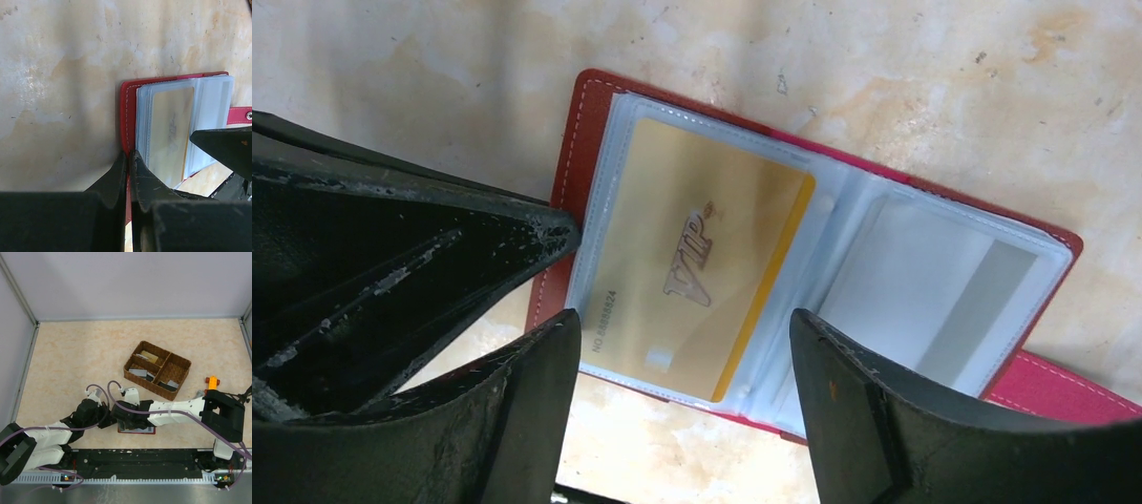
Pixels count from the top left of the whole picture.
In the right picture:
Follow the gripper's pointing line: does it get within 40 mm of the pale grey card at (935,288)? No.
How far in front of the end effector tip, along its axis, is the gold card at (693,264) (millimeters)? Something like 12 mm.
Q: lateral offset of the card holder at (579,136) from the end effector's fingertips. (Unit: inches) Approximately 1.3 in left.
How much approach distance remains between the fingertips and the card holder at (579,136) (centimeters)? 3.8 cm or so.
